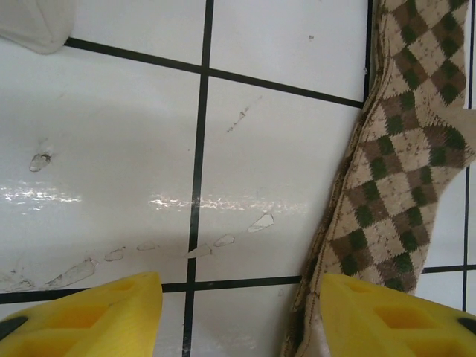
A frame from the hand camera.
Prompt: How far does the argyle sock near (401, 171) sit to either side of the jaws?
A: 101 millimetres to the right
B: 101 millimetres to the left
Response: A: 101 millimetres to the right

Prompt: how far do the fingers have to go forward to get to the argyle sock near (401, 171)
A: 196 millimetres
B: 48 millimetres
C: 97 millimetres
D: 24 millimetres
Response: C: 97 millimetres

